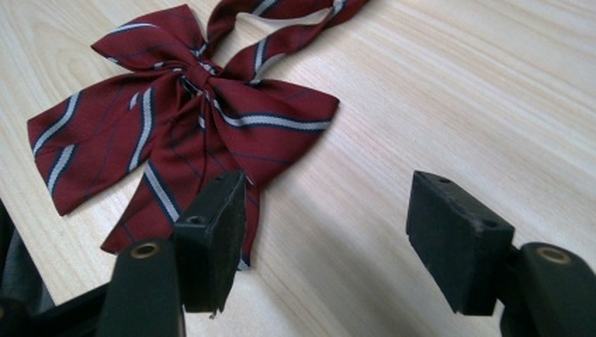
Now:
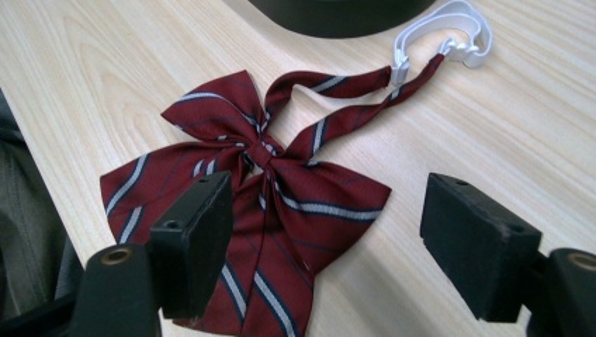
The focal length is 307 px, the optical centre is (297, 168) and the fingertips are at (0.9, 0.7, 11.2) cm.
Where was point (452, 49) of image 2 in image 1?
out of view
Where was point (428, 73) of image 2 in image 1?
out of view
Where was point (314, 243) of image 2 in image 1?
[257, 156]
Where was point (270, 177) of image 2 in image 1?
[209, 96]
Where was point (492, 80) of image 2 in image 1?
out of view
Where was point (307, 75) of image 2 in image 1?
out of view
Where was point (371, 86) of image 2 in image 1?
[314, 2]
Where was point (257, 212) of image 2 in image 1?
[197, 134]
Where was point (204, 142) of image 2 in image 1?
[140, 72]
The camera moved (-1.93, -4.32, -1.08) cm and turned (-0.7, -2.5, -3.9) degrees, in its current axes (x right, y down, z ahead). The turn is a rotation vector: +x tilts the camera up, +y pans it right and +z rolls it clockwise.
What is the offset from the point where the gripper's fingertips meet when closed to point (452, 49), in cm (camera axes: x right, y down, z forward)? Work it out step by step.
Match in image 1: out of view, so can't triangulate
Estimated depth ≈ 17.2 cm
Right of the camera = (x - centre x) * depth / focal length = (452 - 297) * 17.2 / 307 = 8.7 cm
Down from the camera = (y - centre y) * depth / focal length = (49 - 168) * 17.2 / 307 = -6.7 cm
Offset = (right, down, depth) - fingertips = (8.7, -6.7, 17.2) - (0.9, 0.7, 11.2) = (7.8, -7.4, 6.0) cm
Would closing now pinch that exact spot? no
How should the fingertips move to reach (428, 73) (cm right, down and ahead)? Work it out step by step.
Match in image 1: out of view, so can't triangulate
Estimated depth ≈ 17.1 cm
Right of the camera = (x - centre x) * depth / focal length = (428 - 297) * 17.1 / 307 = 7.3 cm
Down from the camera = (y - centre y) * depth / focal length = (73 - 168) * 17.1 / 307 = -5.3 cm
Offset = (right, down, depth) - fingertips = (7.3, -5.3, 17.1) - (0.9, 0.7, 11.2) = (6.4, -6.0, 5.9) cm
Would closing now pinch that exact spot? no
